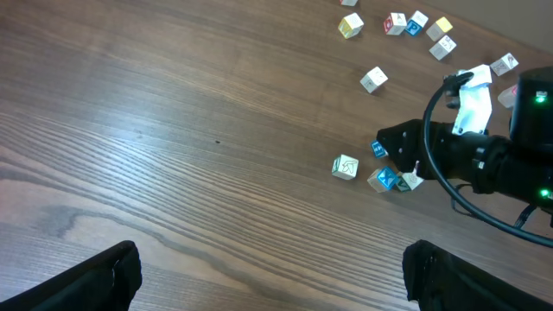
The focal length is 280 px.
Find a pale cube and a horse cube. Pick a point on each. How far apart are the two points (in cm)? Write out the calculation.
Pale cube: at (375, 78), depth ≈ 49.8 cm
Horse cube: at (394, 22), depth ≈ 54.2 cm
Offset across the image ≈ 13.2 cm
Depth offset = 54.2 - 49.8 = 4.4 cm
Distance = sqrt(offset across the image^2 + depth offset^2) = sqrt(13.2^2 + 4.4^2) = 13.9 cm
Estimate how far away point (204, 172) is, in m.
0.427
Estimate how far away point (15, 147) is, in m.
0.389
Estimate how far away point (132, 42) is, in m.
0.463
